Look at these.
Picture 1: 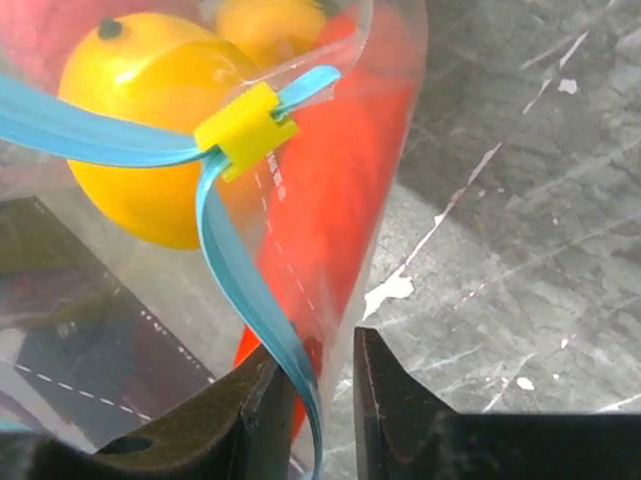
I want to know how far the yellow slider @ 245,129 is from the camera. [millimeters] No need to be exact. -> The camera sees the yellow slider @ 245,129 at a depth of 116 millimetres.
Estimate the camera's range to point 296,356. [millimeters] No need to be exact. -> The camera depth at point 296,356 is 126 millimetres.
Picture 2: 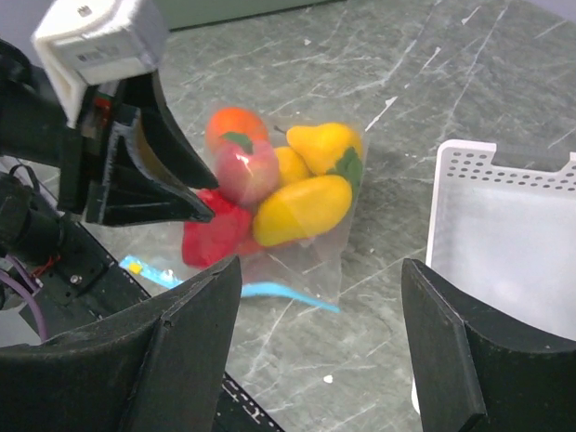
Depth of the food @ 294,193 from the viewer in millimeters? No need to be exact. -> Seen from the camera, the food @ 294,193 lies at a depth of 431 millimetres.
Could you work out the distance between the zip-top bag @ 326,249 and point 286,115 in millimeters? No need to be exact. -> The zip-top bag @ 326,249 and point 286,115 sit about 231 millimetres from each other.
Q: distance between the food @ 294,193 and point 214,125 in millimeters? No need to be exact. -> Between the food @ 294,193 and point 214,125, the distance is 127 millimetres.
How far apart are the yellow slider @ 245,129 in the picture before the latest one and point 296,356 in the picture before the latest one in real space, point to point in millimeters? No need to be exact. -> Point 296,356 in the picture before the latest one lies at a distance from the yellow slider @ 245,129 in the picture before the latest one of about 49 millimetres.
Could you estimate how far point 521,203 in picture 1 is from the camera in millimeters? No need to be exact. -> Point 521,203 in picture 1 is at a depth of 269 millimetres.
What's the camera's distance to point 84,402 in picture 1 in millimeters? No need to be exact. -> The camera's distance to point 84,402 in picture 1 comes out to 402 millimetres.
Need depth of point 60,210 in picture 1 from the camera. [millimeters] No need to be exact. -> Seen from the camera, point 60,210 in picture 1 lies at a depth of 410 millimetres.
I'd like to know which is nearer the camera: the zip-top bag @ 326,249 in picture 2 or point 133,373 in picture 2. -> Of the zip-top bag @ 326,249 in picture 2 and point 133,373 in picture 2, the one in front from the camera's view is point 133,373 in picture 2.
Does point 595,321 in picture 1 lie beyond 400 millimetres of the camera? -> No.
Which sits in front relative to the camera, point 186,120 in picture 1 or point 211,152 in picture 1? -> Depth-wise, of point 186,120 in picture 1 and point 211,152 in picture 1, the nearer is point 211,152 in picture 1.
